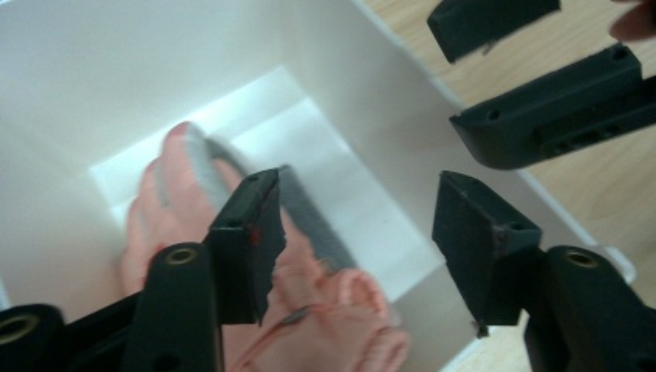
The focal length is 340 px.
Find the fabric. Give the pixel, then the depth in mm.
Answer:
(175, 177), 187 mm

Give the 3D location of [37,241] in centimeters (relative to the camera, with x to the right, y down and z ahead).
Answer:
(-14.7, 2.8, 16.8)

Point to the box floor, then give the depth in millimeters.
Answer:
(364, 203), 294 millimeters

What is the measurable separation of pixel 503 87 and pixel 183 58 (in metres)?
0.306

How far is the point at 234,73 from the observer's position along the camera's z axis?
31.2 centimetres

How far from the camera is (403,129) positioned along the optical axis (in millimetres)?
235

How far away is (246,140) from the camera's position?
0.309 m

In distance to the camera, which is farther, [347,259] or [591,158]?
[591,158]

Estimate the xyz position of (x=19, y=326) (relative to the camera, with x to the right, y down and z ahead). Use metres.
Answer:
(-0.053, 0.024, 0.057)

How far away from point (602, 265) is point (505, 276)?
1.8 centimetres

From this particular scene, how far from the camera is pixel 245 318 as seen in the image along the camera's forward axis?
0.260 feet

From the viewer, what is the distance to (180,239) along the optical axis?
0.181 m

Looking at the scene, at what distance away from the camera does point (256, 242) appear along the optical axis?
80mm

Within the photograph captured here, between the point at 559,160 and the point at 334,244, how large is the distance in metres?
0.231

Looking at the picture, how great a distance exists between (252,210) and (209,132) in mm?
249

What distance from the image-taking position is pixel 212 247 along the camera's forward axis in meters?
0.074

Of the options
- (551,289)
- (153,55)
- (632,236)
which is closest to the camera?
(551,289)

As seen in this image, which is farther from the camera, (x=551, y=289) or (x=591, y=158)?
(x=591, y=158)

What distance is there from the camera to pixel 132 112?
0.904 ft
